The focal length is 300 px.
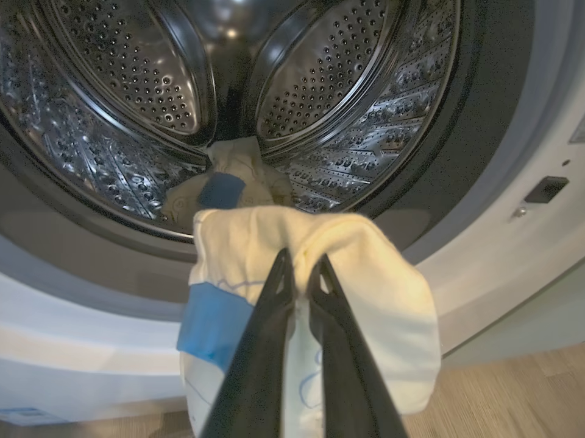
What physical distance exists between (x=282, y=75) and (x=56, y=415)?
564 millimetres

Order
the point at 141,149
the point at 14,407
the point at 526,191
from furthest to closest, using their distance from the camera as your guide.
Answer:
1. the point at 141,149
2. the point at 14,407
3. the point at 526,191

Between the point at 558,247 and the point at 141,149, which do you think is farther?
the point at 141,149

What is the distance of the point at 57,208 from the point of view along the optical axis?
22.1 centimetres

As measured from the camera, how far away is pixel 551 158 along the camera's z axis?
6.89 inches

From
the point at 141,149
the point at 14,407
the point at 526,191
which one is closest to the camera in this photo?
the point at 526,191

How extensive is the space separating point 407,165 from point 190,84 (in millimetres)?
379

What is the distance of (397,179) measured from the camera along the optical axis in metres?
0.262

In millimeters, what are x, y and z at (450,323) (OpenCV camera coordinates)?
(174, 115, 322)

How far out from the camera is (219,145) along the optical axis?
0.448 meters

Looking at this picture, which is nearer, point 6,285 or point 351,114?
point 6,285

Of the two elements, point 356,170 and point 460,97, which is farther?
point 356,170

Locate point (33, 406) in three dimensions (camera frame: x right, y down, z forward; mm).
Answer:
(-294, 214, 338)

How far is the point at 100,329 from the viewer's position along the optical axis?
10.11 inches

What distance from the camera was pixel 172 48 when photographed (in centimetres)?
43.1

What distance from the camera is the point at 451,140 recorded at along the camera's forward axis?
20.8cm

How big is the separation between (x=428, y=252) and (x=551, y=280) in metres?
0.158

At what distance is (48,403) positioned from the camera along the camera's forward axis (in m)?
0.334

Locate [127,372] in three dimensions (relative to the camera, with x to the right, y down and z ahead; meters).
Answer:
(-0.155, 0.146, 0.287)

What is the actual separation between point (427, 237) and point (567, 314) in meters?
0.360

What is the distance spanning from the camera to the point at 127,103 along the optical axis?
1.549 feet

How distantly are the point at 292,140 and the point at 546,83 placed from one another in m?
0.440

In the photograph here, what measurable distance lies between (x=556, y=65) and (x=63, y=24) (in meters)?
0.534
